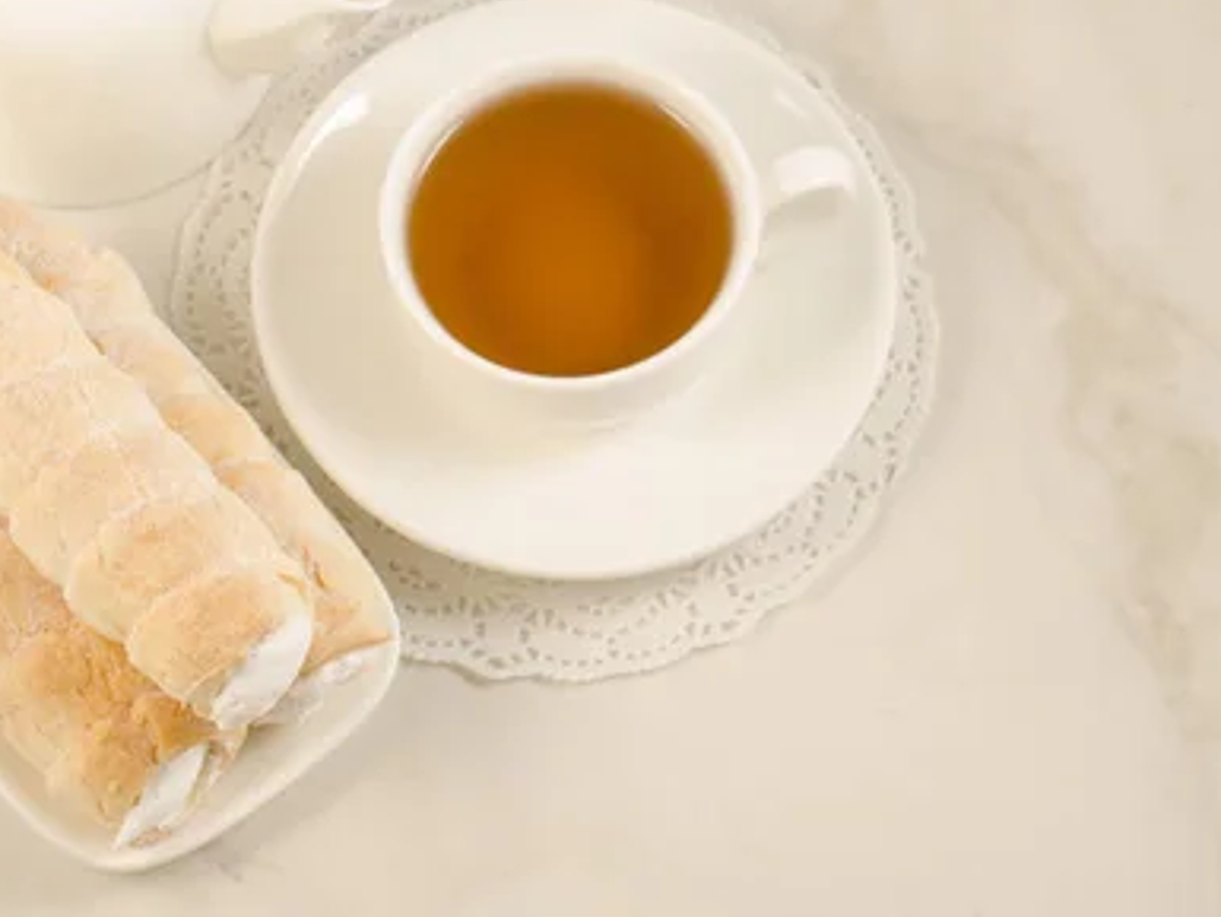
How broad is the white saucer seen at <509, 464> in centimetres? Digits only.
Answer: 15
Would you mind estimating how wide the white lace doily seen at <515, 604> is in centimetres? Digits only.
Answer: 17
